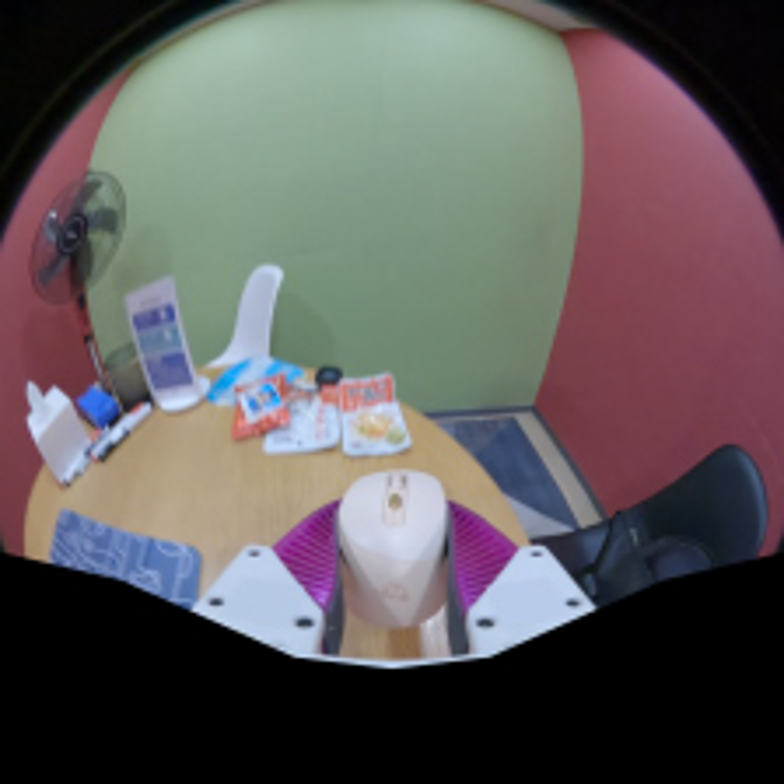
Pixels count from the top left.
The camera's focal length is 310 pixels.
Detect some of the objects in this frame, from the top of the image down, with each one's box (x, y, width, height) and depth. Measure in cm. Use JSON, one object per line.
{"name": "white chair", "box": [206, 266, 78, 102], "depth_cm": 84.0}
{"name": "white sign stand", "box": [126, 276, 84, 137], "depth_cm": 33.8}
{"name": "black round lid", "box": [315, 368, 28, 20], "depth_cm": 48.1}
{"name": "orange and white food packet", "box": [231, 374, 59, 67], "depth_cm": 39.4}

